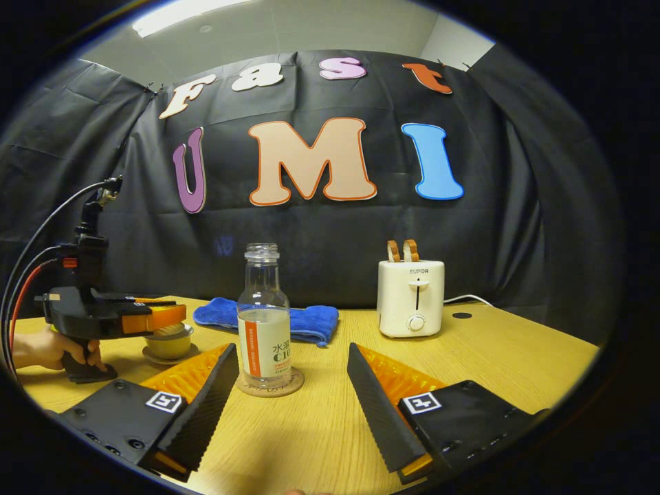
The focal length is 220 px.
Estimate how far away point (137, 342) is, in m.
0.328
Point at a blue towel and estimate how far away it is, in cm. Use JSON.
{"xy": [314, 320], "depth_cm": 45.6}
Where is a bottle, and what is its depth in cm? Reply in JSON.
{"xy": [262, 303], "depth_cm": 23.4}
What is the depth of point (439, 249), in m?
0.542
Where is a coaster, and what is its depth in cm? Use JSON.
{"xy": [295, 380], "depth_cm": 26.1}
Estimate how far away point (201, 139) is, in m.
0.533
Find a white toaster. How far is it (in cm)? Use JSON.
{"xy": [409, 279], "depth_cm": 36.6}
